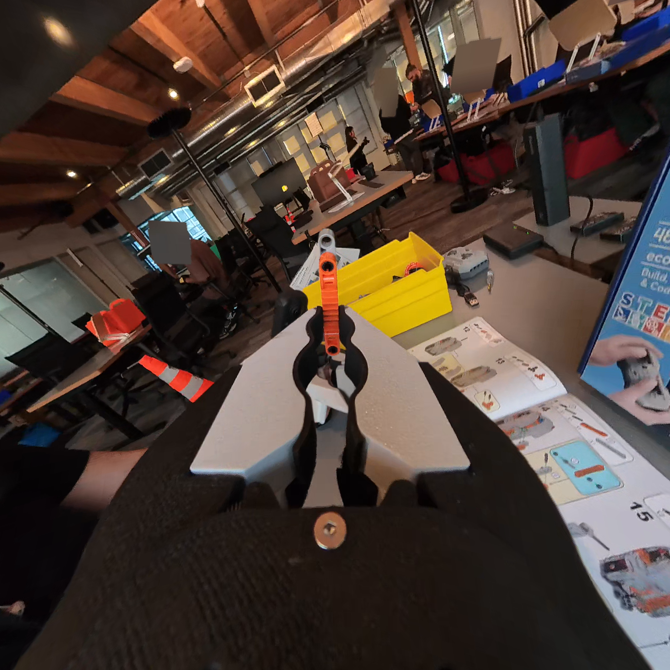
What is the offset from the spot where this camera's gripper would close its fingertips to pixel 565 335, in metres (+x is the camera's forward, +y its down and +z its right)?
(0.190, 0.014, 0.283)

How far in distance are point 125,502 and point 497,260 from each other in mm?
634

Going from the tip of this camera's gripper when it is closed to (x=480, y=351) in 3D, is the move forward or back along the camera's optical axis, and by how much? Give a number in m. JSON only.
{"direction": "forward", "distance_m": 0.231}

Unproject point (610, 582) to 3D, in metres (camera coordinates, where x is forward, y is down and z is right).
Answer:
(0.181, 0.159, 0.177)

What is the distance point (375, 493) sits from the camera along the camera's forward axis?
299mm

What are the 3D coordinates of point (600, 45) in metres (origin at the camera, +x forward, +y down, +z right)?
(1.663, -1.715, 1.570)

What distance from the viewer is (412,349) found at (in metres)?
0.459

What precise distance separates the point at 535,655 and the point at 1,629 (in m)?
0.428

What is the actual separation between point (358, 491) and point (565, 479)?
0.189 metres

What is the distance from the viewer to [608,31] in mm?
1581

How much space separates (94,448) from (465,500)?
12.234 feet

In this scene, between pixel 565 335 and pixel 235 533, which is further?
pixel 565 335

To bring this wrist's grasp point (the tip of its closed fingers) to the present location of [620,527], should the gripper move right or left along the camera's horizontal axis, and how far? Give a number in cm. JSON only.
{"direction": "right", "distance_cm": 20.2}

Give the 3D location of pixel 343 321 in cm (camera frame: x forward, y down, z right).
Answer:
(12.3, -0.6, 0.4)

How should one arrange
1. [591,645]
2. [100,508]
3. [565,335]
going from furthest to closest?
[100,508] → [565,335] → [591,645]

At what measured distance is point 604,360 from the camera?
24.5 cm

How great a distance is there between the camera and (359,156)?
156.15 inches

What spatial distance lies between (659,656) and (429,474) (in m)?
0.230

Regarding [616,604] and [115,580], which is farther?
[616,604]

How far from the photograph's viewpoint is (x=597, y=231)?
1.539 feet

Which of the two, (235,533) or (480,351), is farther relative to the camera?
(480,351)

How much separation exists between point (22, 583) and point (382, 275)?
677 mm

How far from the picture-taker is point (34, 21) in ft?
6.921

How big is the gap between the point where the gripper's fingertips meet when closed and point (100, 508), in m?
0.455

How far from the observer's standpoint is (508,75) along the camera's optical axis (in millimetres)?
2935

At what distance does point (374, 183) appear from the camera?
1916 millimetres

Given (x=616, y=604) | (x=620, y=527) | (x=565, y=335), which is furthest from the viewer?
(x=565, y=335)
